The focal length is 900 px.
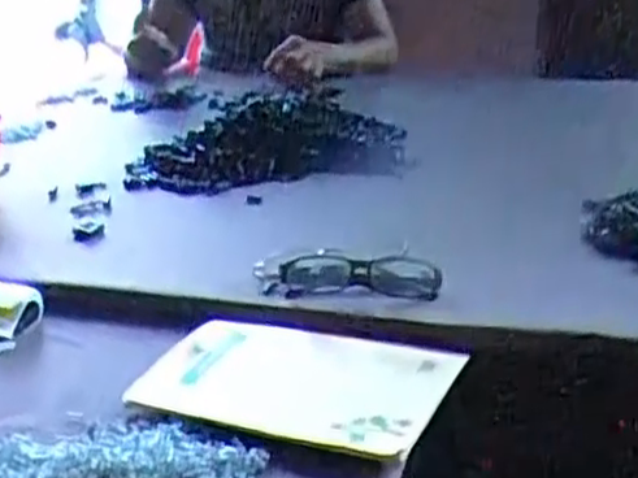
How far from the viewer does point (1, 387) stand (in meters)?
0.679

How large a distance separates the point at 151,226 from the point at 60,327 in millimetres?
391

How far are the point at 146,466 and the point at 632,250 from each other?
46.2 centimetres

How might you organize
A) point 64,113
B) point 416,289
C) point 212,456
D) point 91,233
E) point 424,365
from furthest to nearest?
point 64,113 > point 91,233 > point 416,289 > point 424,365 > point 212,456

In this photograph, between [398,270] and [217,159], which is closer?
[398,270]

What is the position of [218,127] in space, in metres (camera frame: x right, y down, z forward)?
(-0.125, -0.139, 1.119)

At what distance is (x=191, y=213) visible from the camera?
1.092m

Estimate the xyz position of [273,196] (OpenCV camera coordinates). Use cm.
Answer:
(-5.5, -5.1, 108.4)

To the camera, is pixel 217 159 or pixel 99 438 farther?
pixel 217 159

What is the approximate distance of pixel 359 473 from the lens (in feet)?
1.819

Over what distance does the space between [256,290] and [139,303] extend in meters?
0.109

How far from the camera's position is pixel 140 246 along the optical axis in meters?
1.198

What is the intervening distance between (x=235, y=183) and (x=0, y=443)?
1.694 ft

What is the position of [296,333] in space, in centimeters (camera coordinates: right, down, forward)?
(-1.8, 7.5, 71.4)

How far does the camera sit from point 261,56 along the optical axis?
1656mm

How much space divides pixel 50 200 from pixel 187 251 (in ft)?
0.674

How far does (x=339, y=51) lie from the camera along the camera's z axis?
5.359 feet

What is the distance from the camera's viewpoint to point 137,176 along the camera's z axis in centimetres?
108.6

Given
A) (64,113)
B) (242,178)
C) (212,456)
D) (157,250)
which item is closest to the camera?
(212,456)

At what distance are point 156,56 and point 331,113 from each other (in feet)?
2.179

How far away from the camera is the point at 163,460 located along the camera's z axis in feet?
1.846

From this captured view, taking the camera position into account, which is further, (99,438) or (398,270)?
(398,270)

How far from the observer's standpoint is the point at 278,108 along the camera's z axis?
1221 millimetres
